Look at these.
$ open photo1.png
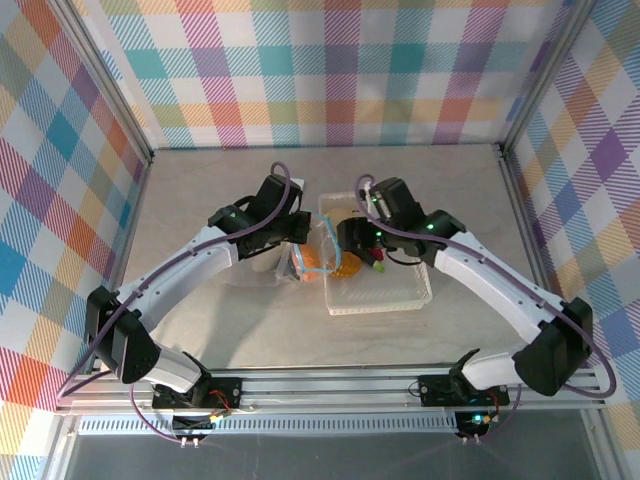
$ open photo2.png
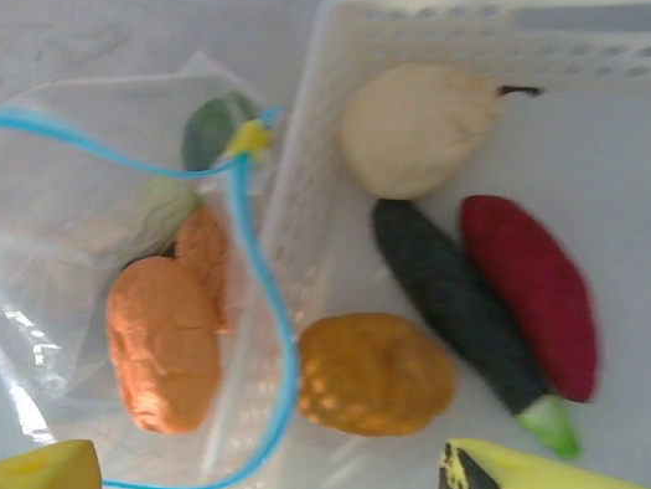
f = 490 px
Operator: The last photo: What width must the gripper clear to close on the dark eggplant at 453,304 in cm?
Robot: Approximately 3.4 centimetres.
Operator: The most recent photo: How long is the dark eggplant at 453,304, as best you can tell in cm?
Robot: I make the dark eggplant at 453,304 about 16.4 centimetres.
